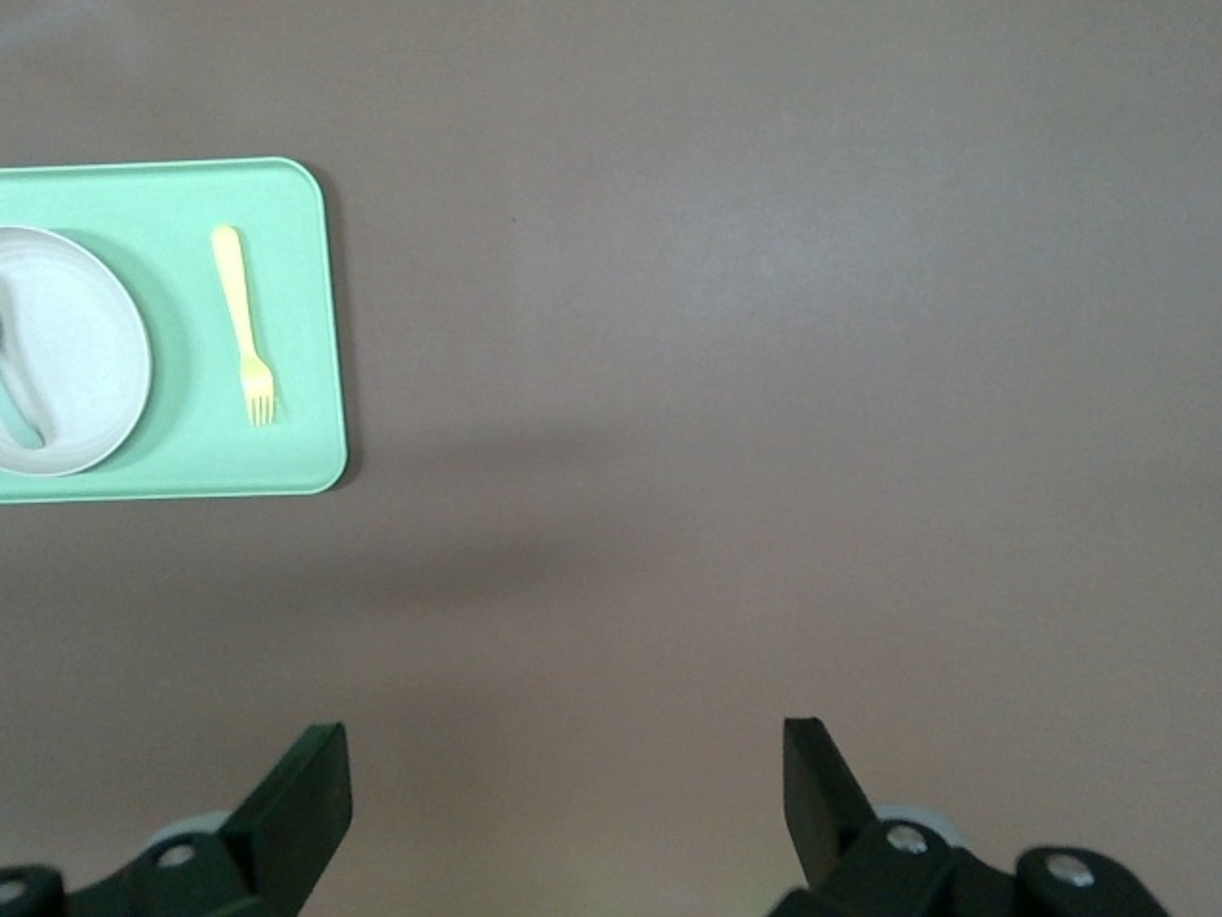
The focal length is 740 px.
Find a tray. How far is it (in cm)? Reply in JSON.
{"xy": [146, 218], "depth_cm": 58.2}
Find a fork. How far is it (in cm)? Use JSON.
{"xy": [226, 247], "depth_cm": 58.1}
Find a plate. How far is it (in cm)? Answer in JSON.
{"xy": [73, 339], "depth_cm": 59.6}
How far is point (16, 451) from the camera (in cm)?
60.5
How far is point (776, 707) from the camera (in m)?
0.640
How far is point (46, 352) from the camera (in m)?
0.597
